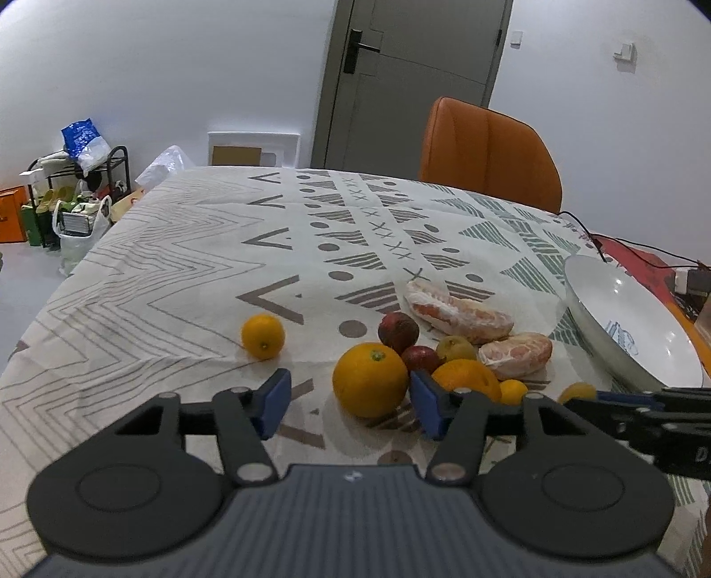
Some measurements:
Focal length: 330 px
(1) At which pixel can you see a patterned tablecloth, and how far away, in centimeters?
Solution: column 178, row 275, 21.8 cm
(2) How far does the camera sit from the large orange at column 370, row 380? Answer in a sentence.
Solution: The large orange at column 370, row 380 appears at a camera distance of 15.2 cm.
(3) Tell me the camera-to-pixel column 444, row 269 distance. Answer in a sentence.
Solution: The z-distance from the camera to pixel column 444, row 269 is 28.3 cm.
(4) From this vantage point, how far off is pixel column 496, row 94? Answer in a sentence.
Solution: The camera is separated from pixel column 496, row 94 by 139.9 cm.
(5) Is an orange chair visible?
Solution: yes
